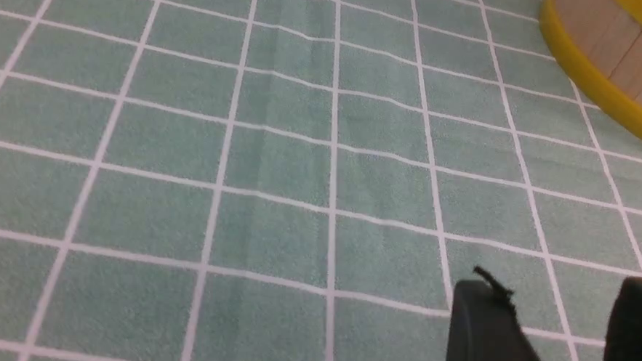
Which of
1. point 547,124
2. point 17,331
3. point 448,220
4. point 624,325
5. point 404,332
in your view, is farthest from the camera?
point 547,124

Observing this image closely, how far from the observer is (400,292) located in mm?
248

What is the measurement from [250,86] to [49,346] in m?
0.150

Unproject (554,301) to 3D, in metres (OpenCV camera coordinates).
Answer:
(0.093, 0.048, 0.266)

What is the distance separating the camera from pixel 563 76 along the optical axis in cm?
38.6

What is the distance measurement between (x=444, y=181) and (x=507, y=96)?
88 millimetres

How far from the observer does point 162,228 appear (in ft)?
0.777

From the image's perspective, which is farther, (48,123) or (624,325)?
(48,123)

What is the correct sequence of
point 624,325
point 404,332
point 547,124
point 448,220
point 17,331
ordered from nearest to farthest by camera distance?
point 624,325, point 17,331, point 404,332, point 448,220, point 547,124

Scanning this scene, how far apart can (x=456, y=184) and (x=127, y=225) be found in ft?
0.477

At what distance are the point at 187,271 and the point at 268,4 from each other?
0.180m

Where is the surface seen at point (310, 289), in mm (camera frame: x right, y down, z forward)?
(-4, 39, 237)

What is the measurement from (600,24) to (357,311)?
0.749 ft

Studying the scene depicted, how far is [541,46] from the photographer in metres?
0.402

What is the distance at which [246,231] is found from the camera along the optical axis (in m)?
0.246

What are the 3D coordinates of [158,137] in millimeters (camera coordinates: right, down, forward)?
(-67, -18, 266)

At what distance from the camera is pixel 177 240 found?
23.5 centimetres

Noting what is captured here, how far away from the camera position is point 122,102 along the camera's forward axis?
27.4cm

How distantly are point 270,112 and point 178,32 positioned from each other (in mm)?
66

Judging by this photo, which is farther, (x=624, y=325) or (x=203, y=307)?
(x=203, y=307)

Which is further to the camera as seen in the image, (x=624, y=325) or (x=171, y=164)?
(x=171, y=164)

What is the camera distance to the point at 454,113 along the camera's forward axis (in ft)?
1.092

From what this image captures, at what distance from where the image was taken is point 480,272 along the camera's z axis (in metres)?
0.264
